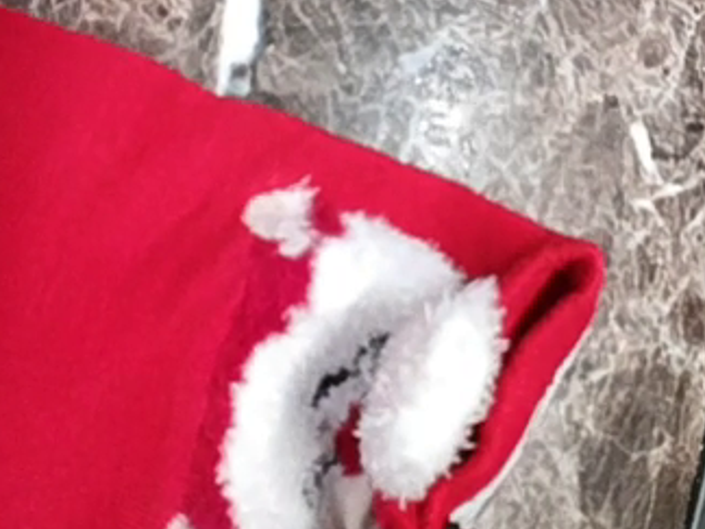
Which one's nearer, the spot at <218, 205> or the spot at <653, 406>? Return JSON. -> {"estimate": "spot at <218, 205>"}
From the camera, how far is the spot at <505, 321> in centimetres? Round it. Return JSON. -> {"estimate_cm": 9}
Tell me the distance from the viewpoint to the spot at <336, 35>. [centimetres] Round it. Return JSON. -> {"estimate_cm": 11}
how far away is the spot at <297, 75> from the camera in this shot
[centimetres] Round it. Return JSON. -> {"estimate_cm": 11}
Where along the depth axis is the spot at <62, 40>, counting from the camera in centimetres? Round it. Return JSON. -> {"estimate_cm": 9}
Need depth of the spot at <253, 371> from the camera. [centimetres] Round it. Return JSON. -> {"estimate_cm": 9}
